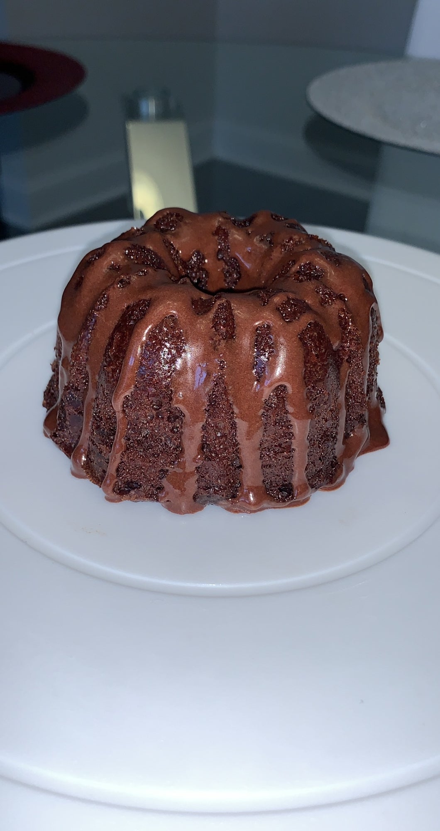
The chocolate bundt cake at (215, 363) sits 14.9 in from the camera.
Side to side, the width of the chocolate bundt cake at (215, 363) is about 4.6 in.
